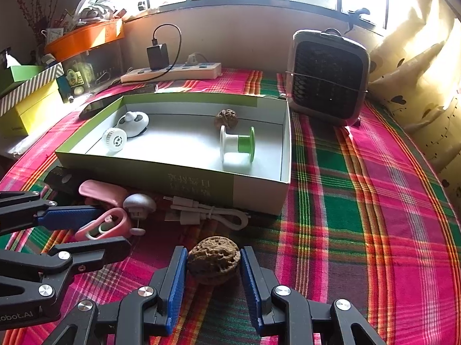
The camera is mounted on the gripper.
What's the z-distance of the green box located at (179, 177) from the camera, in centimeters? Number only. 14.9
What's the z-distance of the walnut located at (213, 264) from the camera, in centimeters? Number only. 10.6
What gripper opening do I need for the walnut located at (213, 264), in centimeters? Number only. 3.0
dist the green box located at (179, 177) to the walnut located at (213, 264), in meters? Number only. 0.071
